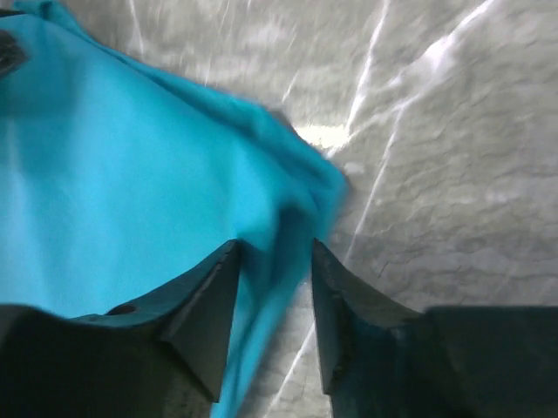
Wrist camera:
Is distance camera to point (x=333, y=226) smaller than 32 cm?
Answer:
Yes
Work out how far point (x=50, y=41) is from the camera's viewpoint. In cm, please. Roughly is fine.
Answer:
The depth is 19 cm.
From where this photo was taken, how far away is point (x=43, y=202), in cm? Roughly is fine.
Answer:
About 20 cm.
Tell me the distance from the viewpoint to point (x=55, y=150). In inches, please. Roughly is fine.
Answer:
It's roughly 8 in from the lens.
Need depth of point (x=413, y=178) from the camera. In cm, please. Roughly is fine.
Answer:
Approximately 15 cm.
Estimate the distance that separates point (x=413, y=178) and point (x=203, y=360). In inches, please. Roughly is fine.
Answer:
Around 4 in, point to point.
